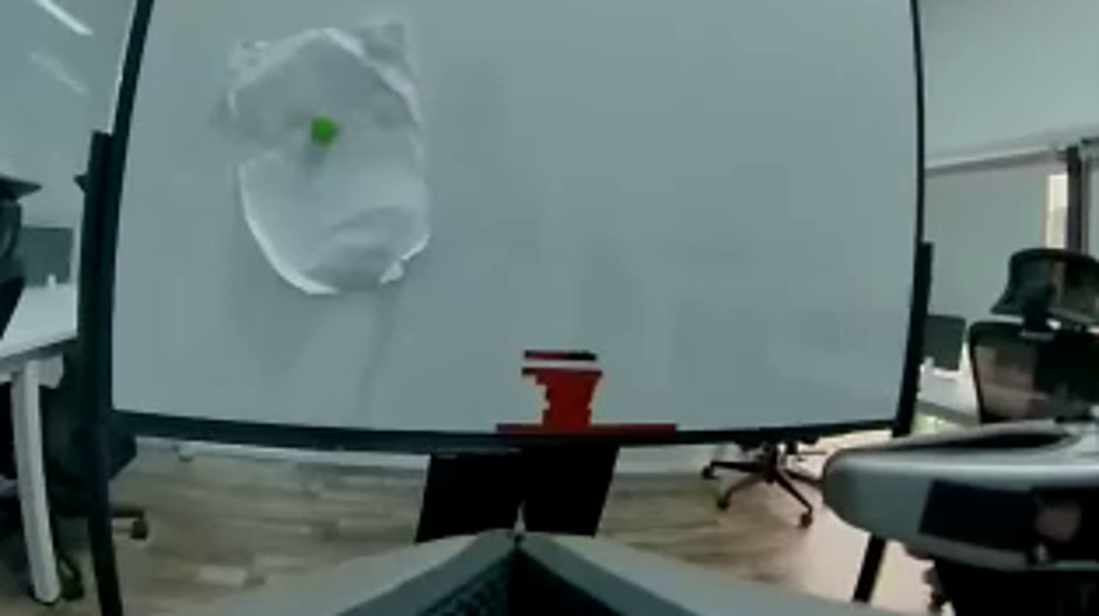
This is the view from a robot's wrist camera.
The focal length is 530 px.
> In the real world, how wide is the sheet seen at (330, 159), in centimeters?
21.6
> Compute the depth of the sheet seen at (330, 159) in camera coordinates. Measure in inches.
22.2
